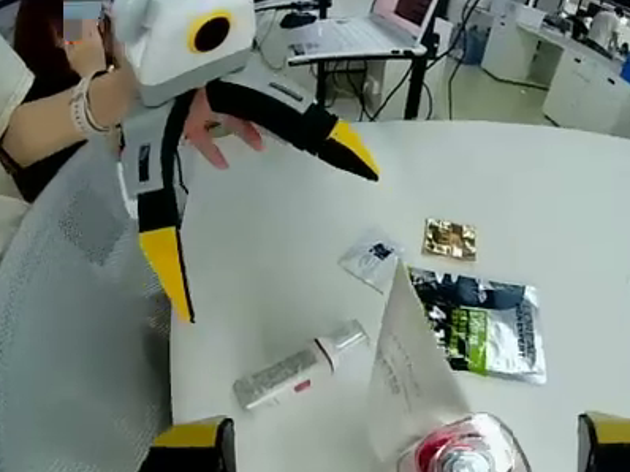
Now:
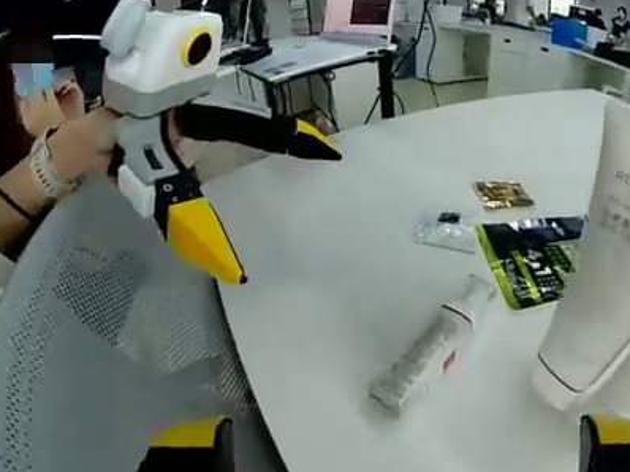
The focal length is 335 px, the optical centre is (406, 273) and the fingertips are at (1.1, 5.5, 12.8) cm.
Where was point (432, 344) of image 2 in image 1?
[290, 369]
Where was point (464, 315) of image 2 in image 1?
[326, 354]
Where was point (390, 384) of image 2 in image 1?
[247, 388]
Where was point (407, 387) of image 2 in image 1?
[258, 396]
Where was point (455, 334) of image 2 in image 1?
[311, 367]
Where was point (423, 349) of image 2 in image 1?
[281, 370]
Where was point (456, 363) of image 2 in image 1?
[308, 390]
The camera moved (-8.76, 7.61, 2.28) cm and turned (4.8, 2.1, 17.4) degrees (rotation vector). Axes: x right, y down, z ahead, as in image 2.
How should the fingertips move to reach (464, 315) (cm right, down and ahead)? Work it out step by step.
Match in image 1: (326, 354)
Lens distortion: small
Without the rotation = (326, 354) rotated by (-4.8, -2.1, -17.4) degrees = (344, 408)
Parallax in x = 344 - 464 = -120 px
Pixels from centre = 344 - 406 = -62 px
Depth = (focal length × move right - pixels from centre × move ahead) / parallax = (335 × (-8.76) - (-62) × 2.28) / (-120) = (-2934.6 - (-141.36)) / (-120) = -2793.24 / (-120) = 23.3 cm
Right of the camera = (x - centre x) × depth / focal length = (464 - 406) × 23.3 / 335 = 4.0 cm
Down from the camera = (y - centre y) × depth / focal length = (315 - 273) × 23.3 / 335 = 2.9 cm
From the fingertips = (right, down, depth) - fingertips = (4.0, 2.9, 23.3) - (1.1, 5.5, 12.8) = (2.9, -2.6, 10.5) cm
Between the fingers? no
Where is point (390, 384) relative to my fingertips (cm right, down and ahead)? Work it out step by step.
Match in image 1: (247, 388)
Lens distortion: too large to triangulate
Depth ≈ 19.4 cm
Right of the camera ≈ -1.0 cm
Down from the camera ≈ 6.7 cm
From the fingertips = (right, down, depth) - fingertips = (-1.0, 6.7, 19.4) - (1.1, 5.5, 12.8) = (-2.1, 1.2, 6.6) cm
Between the fingers? no
